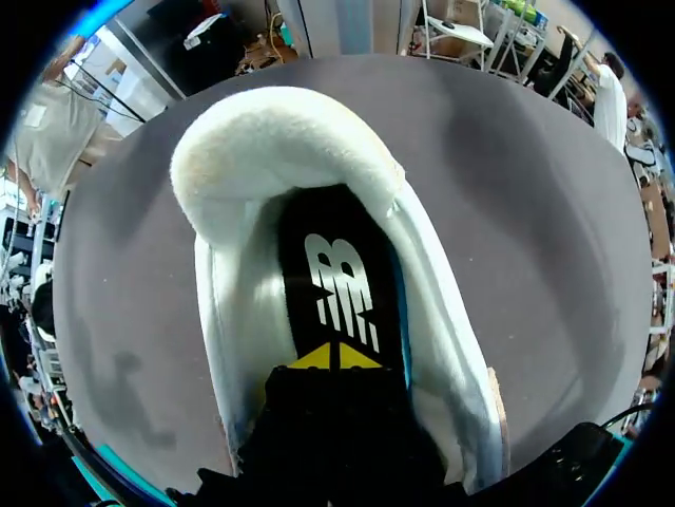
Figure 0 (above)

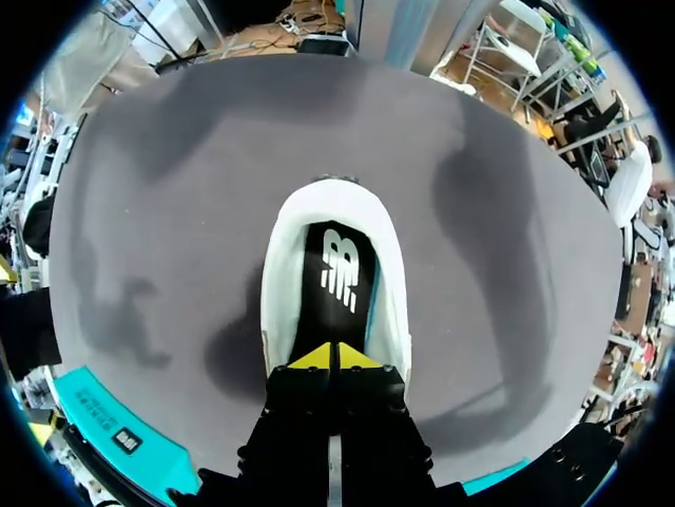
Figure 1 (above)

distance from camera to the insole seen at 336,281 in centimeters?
15.8 cm
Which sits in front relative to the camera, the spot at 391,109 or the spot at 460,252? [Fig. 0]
The spot at 460,252
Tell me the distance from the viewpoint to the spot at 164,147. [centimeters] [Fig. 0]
18.8 cm
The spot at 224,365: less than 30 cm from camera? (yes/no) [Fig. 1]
Yes
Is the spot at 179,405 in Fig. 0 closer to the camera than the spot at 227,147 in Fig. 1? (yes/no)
Yes
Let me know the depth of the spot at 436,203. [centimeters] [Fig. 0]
14.5 cm
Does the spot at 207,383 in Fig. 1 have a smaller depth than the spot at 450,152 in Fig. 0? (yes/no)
No
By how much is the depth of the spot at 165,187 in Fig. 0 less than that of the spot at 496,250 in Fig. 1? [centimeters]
3.1 cm
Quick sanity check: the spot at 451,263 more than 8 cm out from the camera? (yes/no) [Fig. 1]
Yes
